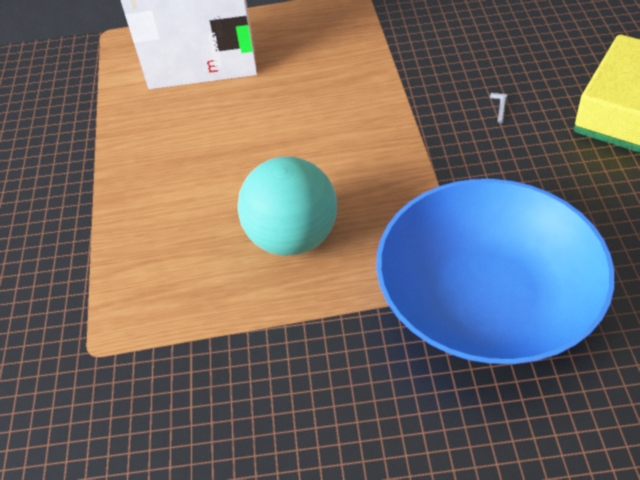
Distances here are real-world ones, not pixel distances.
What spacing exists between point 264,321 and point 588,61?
37.0 centimetres

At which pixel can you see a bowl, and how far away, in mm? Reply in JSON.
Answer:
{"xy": [495, 271], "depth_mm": 521}

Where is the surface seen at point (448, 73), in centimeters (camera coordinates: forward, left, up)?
(66.6, -11.1, 14.4)

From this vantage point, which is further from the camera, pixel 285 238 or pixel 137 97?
pixel 137 97

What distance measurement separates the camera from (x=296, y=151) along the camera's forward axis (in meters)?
0.62

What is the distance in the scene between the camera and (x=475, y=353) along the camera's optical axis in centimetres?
46.7

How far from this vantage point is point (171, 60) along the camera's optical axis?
2.170 feet

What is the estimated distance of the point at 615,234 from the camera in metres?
0.54

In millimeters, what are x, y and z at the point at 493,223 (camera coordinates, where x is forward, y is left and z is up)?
(538, -121, 12)

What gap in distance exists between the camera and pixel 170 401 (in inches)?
18.95

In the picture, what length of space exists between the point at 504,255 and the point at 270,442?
8.02 inches

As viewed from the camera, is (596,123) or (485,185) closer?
(485,185)

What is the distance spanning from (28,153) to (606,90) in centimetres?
46.4

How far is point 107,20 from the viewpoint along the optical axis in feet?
7.63

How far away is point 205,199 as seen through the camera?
0.59m

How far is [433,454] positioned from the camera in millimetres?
446

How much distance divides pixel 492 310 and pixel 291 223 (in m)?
0.14

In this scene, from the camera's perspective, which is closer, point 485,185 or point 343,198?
point 485,185
